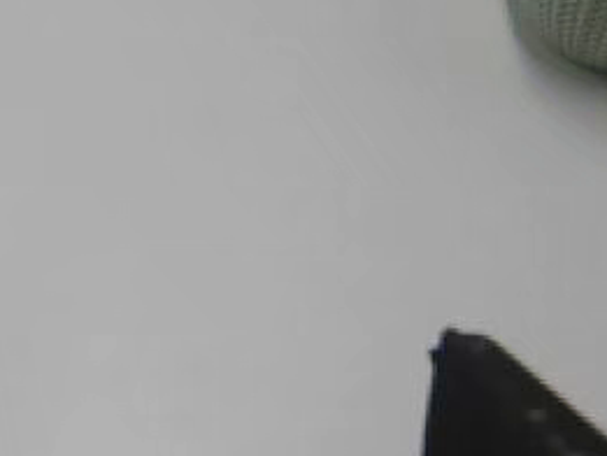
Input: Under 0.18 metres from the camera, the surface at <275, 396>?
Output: Nope
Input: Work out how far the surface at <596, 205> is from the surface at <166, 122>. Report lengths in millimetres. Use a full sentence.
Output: The surface at <166, 122> lies at a distance from the surface at <596, 205> of about 157 millimetres.
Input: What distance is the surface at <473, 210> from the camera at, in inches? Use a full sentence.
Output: The surface at <473, 210> sits 16.4 inches from the camera.
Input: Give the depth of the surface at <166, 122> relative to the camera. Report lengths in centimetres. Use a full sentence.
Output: In camera coordinates, the surface at <166, 122> has a depth of 42.7 centimetres.
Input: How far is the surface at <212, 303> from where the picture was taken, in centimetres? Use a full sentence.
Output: In camera coordinates, the surface at <212, 303> has a depth of 38.5 centimetres.
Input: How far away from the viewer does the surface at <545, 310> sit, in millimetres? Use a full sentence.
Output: The range from the camera to the surface at <545, 310> is 397 millimetres.
